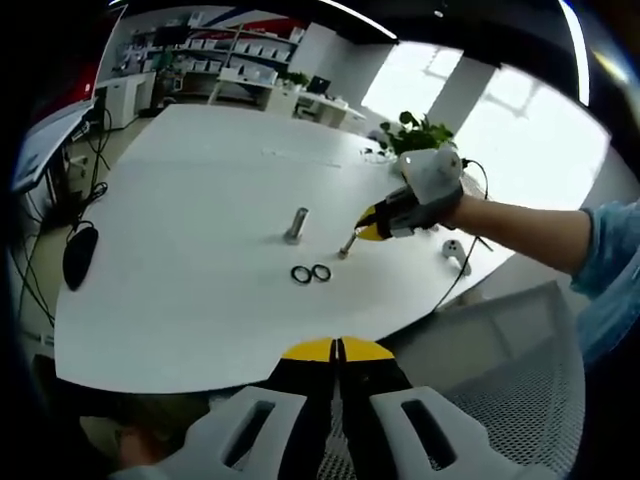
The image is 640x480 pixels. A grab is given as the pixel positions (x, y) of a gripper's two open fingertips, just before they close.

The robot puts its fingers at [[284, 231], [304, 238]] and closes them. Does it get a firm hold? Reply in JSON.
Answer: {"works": false, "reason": "misses"}

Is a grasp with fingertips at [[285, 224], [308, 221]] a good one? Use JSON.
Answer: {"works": true}

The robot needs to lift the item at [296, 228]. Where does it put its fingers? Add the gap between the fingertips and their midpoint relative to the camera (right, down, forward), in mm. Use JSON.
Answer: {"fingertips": [[284, 217], [312, 232]], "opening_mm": 54, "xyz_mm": [-60, -32, 355]}

